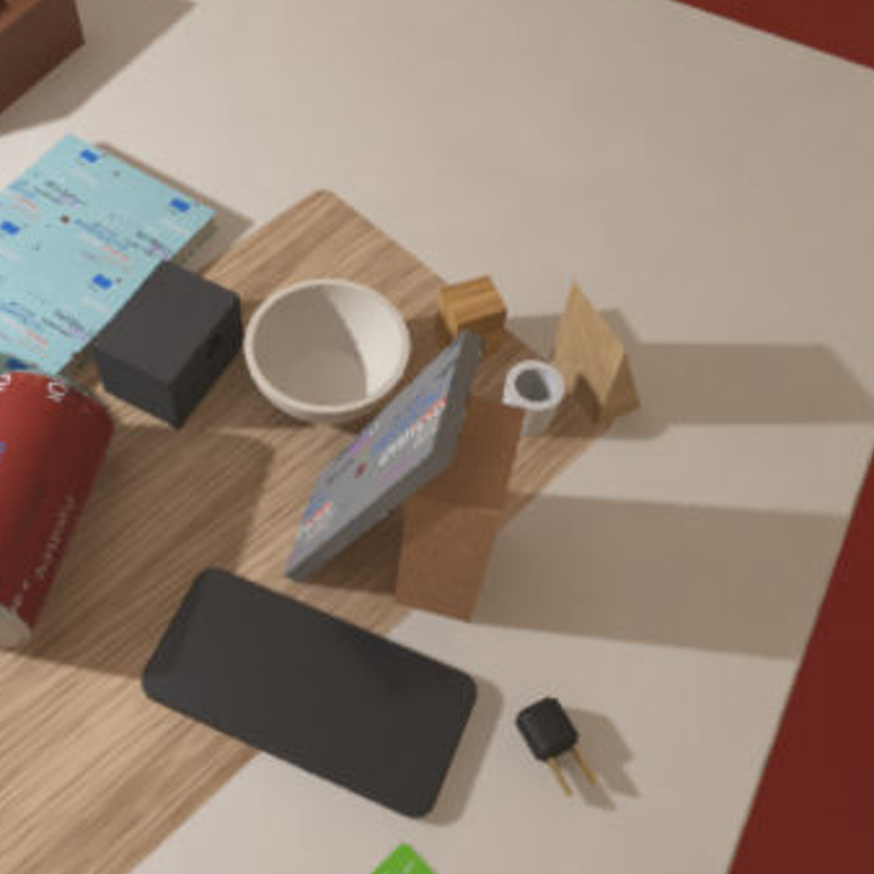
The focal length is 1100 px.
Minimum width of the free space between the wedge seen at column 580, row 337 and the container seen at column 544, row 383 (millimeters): 16 millimetres
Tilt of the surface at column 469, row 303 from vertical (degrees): 89 degrees
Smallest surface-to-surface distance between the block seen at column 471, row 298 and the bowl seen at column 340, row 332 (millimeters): 27 millimetres
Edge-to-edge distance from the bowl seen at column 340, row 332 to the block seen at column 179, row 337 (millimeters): 12 millimetres
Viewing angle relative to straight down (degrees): 31 degrees
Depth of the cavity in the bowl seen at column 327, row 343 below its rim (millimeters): 37 millimetres
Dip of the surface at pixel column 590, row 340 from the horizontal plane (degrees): 90 degrees
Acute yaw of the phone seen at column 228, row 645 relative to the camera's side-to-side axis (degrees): 22 degrees
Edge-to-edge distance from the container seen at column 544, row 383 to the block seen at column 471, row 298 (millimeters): 28 millimetres
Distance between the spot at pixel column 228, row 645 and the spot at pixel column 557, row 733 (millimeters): 158 millimetres
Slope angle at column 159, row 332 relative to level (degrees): 0 degrees
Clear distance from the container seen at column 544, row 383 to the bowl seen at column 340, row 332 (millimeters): 53 millimetres
